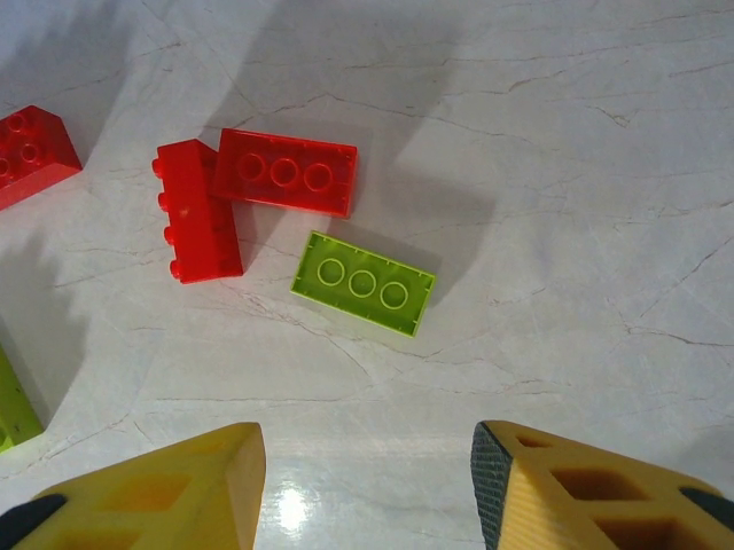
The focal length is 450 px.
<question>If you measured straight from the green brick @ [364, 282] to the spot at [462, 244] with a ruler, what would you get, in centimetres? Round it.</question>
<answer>5 centimetres</answer>
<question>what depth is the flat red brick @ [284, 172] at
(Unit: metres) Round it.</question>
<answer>Looks like 0.21 metres.</answer>
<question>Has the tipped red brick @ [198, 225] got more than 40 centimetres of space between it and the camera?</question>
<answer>Nope</answer>
